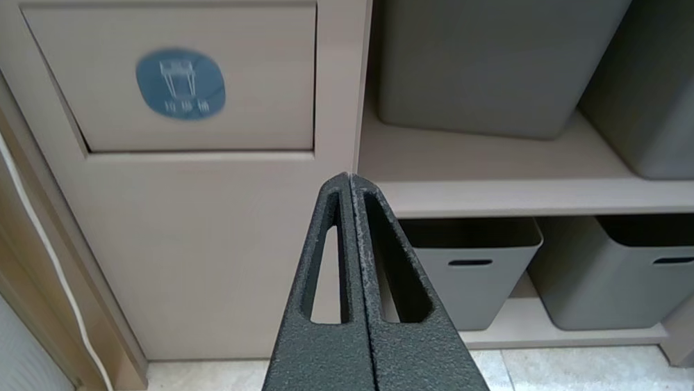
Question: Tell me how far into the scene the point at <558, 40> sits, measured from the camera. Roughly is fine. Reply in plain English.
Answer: Close to 69 centimetres.

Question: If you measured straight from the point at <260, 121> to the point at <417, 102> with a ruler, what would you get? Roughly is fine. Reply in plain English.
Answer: Just about 33 centimetres.

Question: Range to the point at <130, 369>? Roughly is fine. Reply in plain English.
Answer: The camera is 88 centimetres from the point at <130, 369>.

